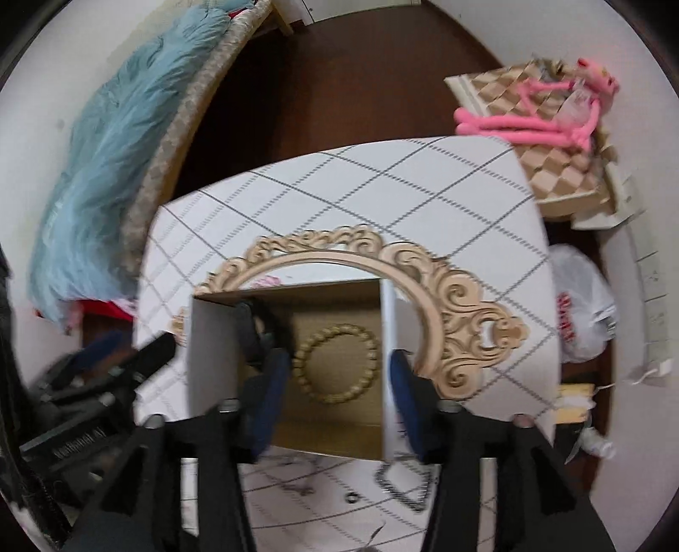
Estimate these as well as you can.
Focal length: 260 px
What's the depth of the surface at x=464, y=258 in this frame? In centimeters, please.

roughly 21.7 centimeters

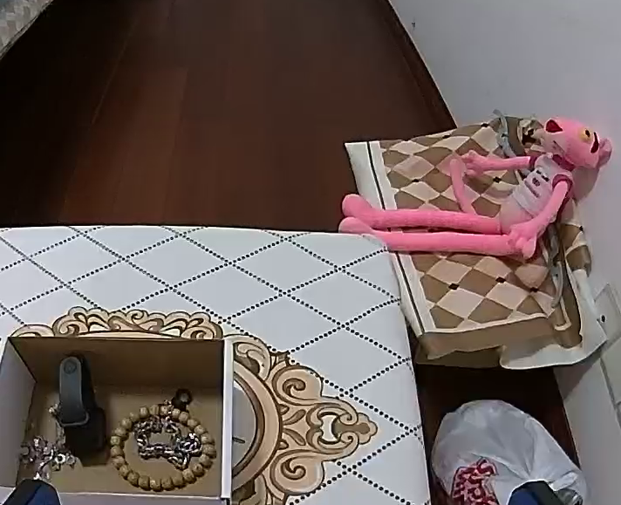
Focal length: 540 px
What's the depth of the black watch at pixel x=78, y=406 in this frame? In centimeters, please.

roughly 35.5 centimeters

